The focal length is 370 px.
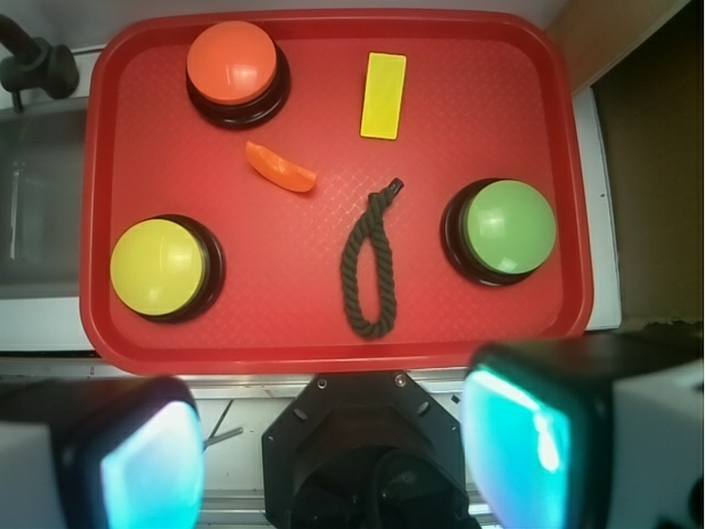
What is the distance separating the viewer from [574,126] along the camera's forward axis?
298mm

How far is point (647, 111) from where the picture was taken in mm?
265

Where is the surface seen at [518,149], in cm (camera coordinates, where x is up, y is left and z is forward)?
(10.5, -16.0, 31.0)

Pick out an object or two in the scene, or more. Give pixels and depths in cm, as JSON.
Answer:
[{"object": "orange-topped button", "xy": [235, 68], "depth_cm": 27.9}, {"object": "red tray", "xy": [241, 342], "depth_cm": 29.3}, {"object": "yellow button", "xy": [160, 268], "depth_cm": 26.2}, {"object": "pale green-topped button", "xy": [508, 229], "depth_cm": 26.9}]

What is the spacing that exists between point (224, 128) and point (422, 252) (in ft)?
0.65

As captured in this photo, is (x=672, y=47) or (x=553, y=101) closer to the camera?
(x=672, y=47)

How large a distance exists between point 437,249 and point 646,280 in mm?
175

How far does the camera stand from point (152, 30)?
303 millimetres

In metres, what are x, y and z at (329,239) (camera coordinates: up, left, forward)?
(0.025, 0.004, 0.300)

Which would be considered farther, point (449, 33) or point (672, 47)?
point (449, 33)

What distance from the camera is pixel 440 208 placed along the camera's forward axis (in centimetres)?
30.4

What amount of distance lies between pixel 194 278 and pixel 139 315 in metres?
0.07

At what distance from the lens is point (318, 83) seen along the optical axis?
0.31m

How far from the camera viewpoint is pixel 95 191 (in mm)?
288

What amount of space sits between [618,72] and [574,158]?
3.60 inches

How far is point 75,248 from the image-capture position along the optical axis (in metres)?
0.30

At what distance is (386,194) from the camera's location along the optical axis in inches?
11.45
